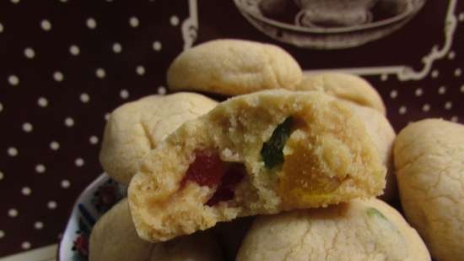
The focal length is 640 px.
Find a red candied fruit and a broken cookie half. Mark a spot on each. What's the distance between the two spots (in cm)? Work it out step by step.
Red candied fruit: at (214, 175), depth ≈ 12.3 cm
Broken cookie half: at (255, 163), depth ≈ 12.1 cm
Offset in the image plane ≈ 0.8 cm
Depth offset = 12.3 - 12.1 = 0.2 cm
Distance = sqrt(offset in the image plane^2 + depth offset^2) = sqrt(0.8^2 + 0.2^2) = 0.8 cm
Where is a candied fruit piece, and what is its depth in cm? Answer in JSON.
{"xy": [304, 175], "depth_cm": 11.9}
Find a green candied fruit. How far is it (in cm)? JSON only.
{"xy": [277, 144], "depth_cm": 12.0}
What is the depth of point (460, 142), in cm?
13.8
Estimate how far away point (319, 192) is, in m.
0.118
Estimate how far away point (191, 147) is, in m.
0.120
